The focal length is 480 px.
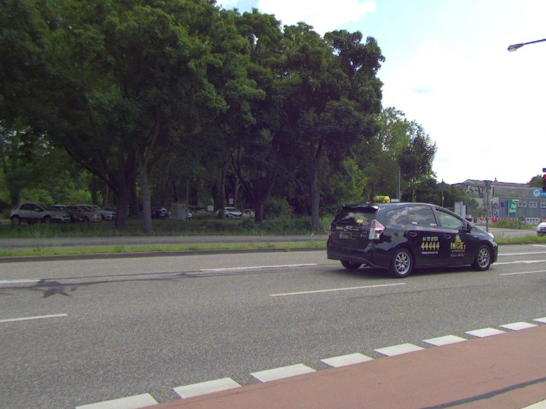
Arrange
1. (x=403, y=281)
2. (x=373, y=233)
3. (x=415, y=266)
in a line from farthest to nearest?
(x=415, y=266) > (x=373, y=233) > (x=403, y=281)

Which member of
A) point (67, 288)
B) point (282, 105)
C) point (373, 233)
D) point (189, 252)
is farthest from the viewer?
point (282, 105)

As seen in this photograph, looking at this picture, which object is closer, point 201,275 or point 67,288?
point 67,288

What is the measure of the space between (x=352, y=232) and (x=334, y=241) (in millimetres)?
564

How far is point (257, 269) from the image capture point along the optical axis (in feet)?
33.4

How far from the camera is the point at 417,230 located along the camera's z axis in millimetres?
10407

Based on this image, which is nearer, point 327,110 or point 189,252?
point 189,252

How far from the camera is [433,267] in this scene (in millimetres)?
10860

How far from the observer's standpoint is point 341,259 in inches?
435

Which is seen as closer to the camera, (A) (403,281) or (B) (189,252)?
(A) (403,281)

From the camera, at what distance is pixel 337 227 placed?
1028 cm

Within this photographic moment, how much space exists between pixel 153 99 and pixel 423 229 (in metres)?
14.7

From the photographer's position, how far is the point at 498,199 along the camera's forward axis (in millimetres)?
60593

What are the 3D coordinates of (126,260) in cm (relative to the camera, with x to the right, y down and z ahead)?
(-341, 125, 1142)

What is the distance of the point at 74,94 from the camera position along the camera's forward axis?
24378mm

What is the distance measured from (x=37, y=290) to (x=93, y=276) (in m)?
1.53

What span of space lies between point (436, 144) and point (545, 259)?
20806 mm

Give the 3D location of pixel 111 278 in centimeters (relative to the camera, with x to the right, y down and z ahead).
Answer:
(-292, 129, 880)

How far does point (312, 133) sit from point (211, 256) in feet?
50.1

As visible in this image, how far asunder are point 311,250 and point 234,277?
5.33 metres

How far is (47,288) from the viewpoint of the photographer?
7872mm

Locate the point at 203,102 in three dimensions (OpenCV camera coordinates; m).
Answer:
(-3.14, -4.50, 22.19)

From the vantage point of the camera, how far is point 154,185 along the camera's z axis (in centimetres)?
7849
